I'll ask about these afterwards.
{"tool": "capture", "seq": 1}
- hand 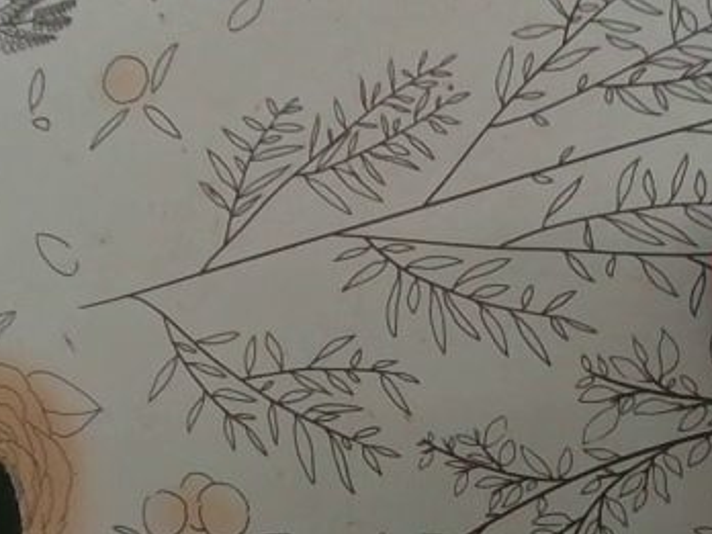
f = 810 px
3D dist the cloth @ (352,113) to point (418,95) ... 12 mm
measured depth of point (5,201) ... 152 mm
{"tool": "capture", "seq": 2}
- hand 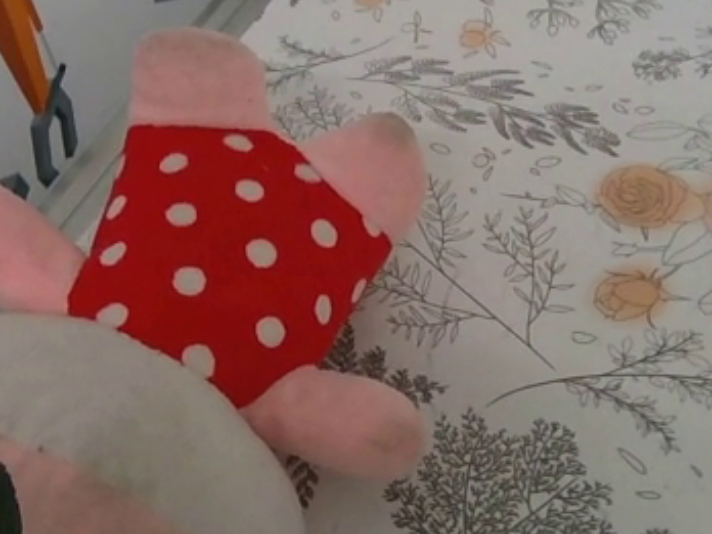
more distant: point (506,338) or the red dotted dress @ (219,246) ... Point (506,338)
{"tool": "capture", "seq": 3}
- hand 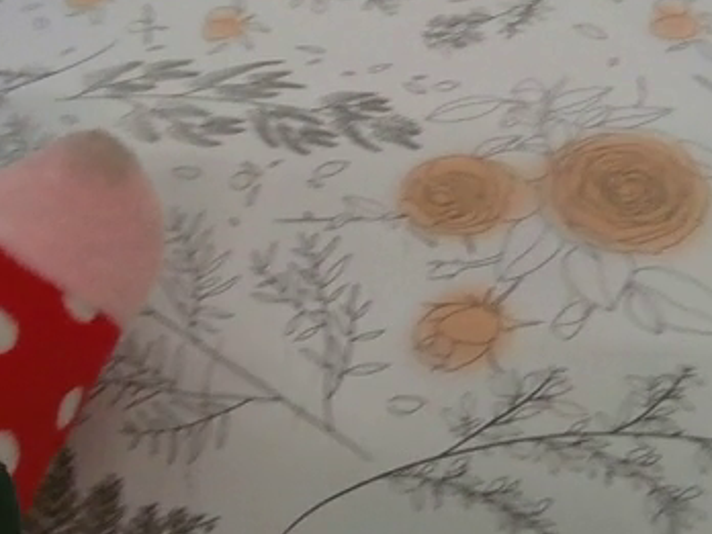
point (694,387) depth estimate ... 164 mm
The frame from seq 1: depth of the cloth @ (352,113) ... 135 mm
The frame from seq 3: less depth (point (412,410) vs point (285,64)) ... Point (412,410)
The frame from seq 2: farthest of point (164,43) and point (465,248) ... Point (465,248)
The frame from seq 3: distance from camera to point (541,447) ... 162 mm
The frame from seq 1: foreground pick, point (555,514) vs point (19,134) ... Point (555,514)
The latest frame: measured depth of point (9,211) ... 151 mm
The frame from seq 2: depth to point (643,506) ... 213 mm
